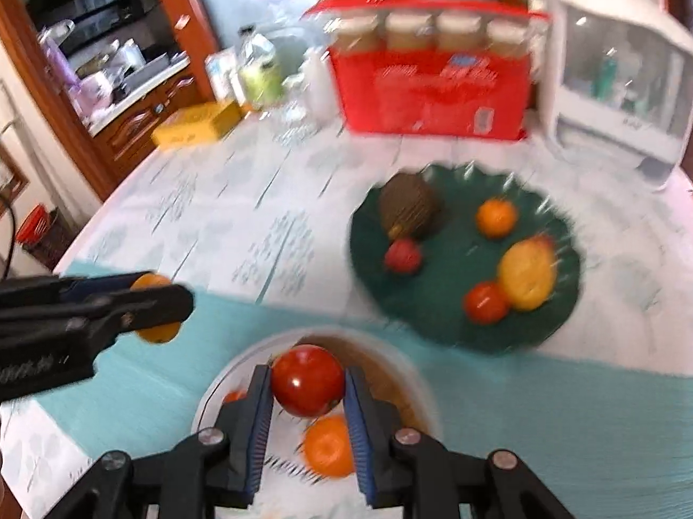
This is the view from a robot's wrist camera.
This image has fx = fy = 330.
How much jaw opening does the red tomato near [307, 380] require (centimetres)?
2.6cm
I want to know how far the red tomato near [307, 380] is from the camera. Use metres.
0.112m
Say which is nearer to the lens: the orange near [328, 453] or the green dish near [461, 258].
the orange
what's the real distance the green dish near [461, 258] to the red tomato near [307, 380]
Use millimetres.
239mm
